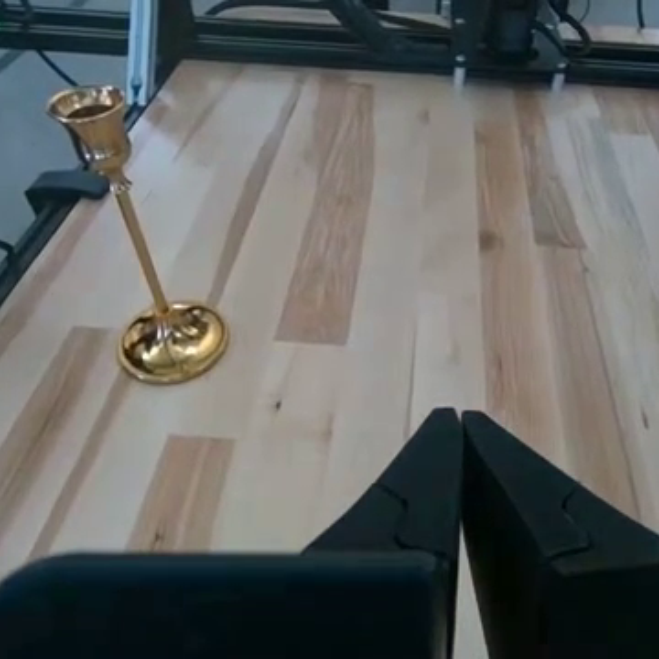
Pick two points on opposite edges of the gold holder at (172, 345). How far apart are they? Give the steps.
Physical size ≈ 16.1 cm
Edge pixels: (99, 86), (183, 380)
Apparent size = √((183 − 99)² + (380 − 86)²) = 306 px
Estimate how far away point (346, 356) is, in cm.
36.4
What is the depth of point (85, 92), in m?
0.259
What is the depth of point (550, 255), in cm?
43.9
